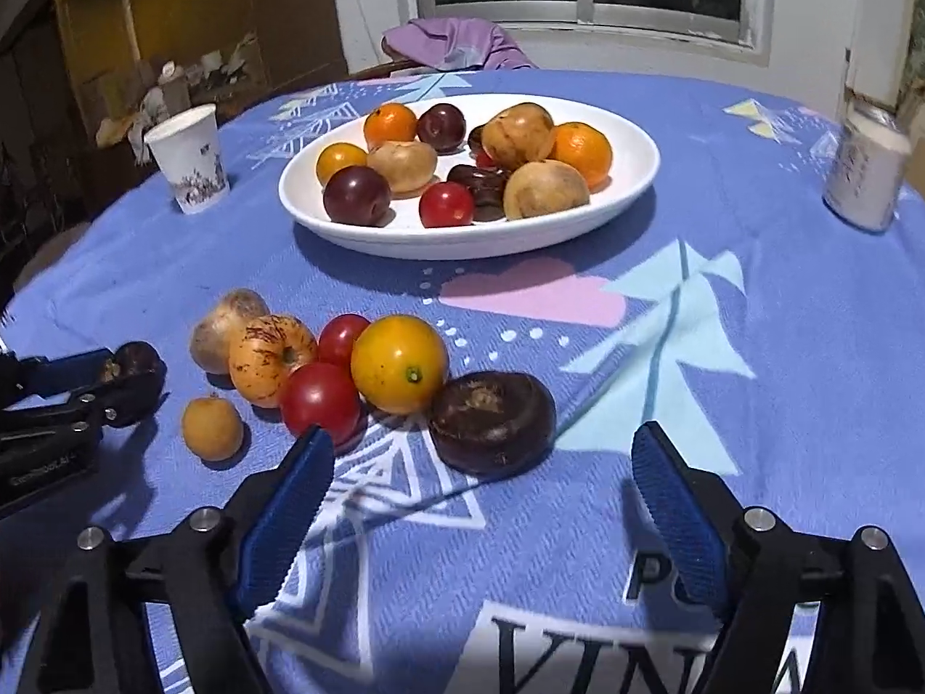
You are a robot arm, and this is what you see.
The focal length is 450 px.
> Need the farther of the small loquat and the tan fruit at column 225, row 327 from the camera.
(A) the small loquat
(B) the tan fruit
(B) the tan fruit
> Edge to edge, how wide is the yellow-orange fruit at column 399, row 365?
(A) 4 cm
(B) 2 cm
(A) 4 cm
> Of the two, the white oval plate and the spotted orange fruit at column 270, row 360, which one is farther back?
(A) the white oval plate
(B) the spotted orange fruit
(A) the white oval plate
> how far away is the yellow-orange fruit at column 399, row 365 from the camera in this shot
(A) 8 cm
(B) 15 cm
(B) 15 cm
